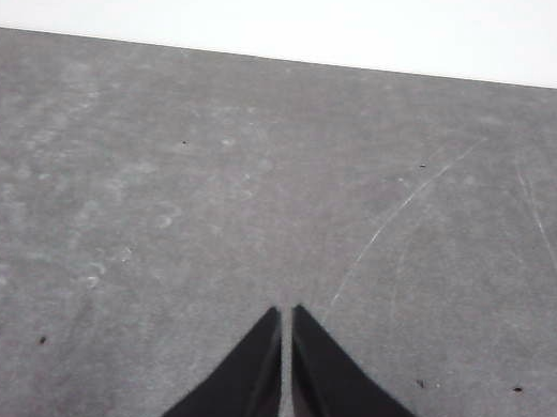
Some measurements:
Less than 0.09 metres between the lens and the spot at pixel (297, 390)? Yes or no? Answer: no
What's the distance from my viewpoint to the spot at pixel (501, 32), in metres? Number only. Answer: 0.651
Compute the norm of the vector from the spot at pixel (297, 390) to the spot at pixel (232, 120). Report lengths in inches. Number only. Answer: 16.2
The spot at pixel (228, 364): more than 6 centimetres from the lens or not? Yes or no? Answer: yes
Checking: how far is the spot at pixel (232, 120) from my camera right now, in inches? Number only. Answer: 19.5
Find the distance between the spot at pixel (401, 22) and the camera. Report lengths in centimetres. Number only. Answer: 64.9
